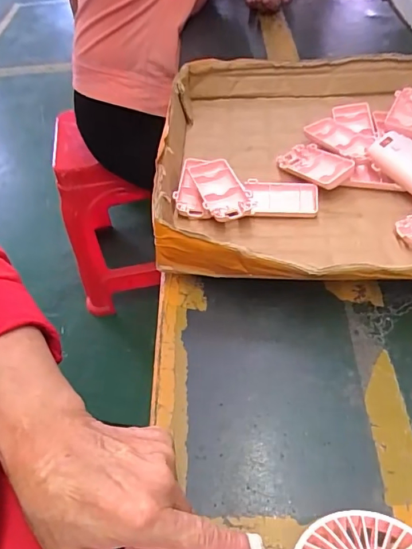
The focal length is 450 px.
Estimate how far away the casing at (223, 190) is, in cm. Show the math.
Edge pixels: (207, 161), (233, 220)
True span ~ 7.1 cm
Span in pixels = sqrt((233 - 207)**2 + (220 - 161)**2) = 64 px
Depth = focal length * true span / span in pixels = 450 * 7.1 / 64 = 49.9 cm
